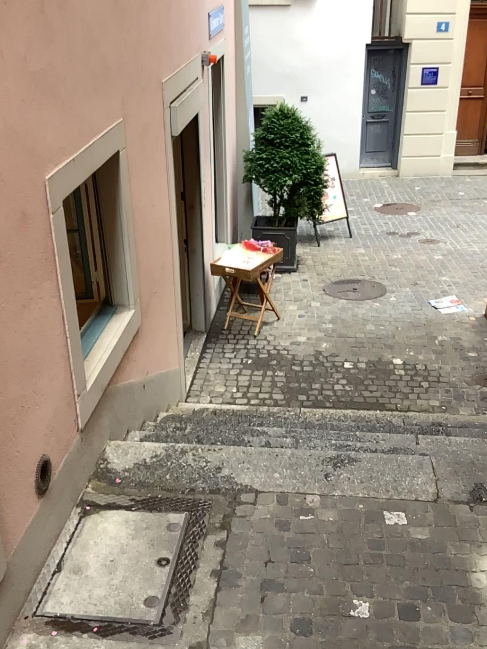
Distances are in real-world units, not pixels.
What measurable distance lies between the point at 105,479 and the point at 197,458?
1.59 feet

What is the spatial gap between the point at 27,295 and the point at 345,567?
1721 mm

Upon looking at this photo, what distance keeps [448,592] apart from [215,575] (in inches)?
37.9

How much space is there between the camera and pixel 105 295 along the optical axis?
409 cm

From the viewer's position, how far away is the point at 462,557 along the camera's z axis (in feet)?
10.5

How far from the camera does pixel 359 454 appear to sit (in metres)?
3.96

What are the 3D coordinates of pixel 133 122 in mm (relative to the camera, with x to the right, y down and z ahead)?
(-626, -1152, 4344)

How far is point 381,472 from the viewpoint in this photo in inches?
150

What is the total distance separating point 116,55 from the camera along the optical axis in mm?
3981

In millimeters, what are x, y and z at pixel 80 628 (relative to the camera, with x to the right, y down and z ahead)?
(-623, 1162, 2889)

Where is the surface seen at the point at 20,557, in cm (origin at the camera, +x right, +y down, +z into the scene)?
(-88, 92, 301)

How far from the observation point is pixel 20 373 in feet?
9.44

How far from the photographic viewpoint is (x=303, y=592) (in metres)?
3.05

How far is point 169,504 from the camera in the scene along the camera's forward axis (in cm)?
360

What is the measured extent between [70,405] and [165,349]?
55.5 inches

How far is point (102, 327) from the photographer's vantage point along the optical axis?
13.1ft
